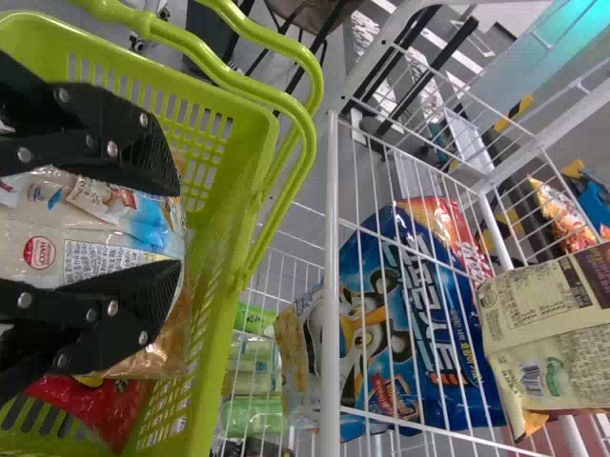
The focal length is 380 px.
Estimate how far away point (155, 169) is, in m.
0.156
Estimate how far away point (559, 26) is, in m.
2.000
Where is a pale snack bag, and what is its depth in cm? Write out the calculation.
Pixel: (545, 313)
Opposite edges: (537, 264), (579, 409)
Apparent span = sqrt((579 - 537)^2 + (409 - 264)^2) = 151 px
Real span: about 11.6 cm
Depth = focal length * real span / apparent span = 380 * 11.6 / 151 = 29.2 cm
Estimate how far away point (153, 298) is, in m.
0.148
